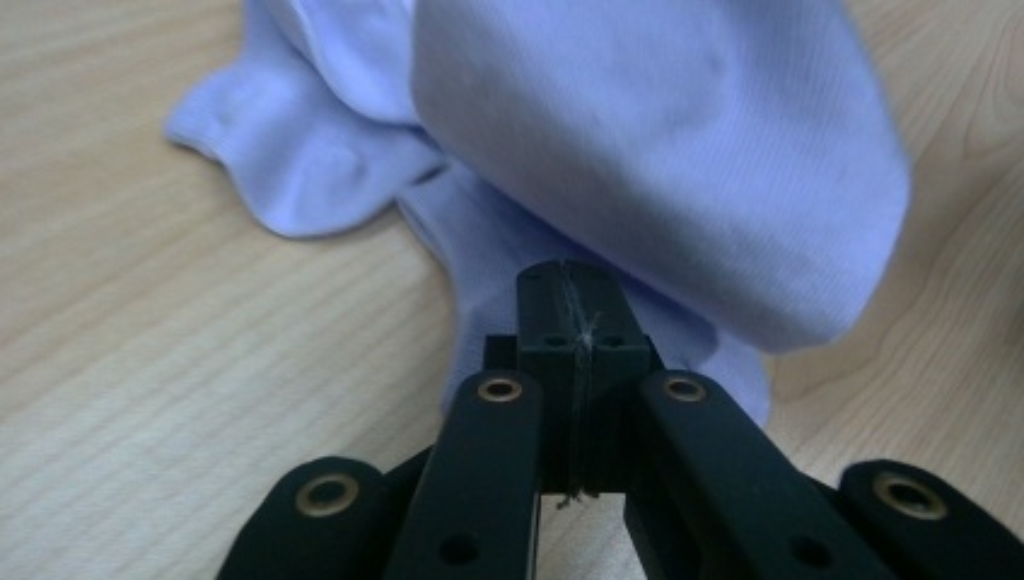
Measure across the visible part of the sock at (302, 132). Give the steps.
Actual span ≈ 3.7 cm
Edge pixels: (246, 201), (333, 94)
Span in pixels = √((333 − 246)² + (201 − 94)²) = 138 px
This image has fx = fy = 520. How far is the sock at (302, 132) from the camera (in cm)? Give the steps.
Distance = focal length × actual span ÷ span in pixels = 520 × 3.7 ÷ 138 = 13.9 cm
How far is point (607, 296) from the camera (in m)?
0.09
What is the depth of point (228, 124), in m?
0.13
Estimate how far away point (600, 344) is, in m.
0.07
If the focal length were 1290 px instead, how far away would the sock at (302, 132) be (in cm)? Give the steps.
Distance = focal length × actual span ÷ span in pixels = 1290 × 3.7 ÷ 138 = 34.6 cm
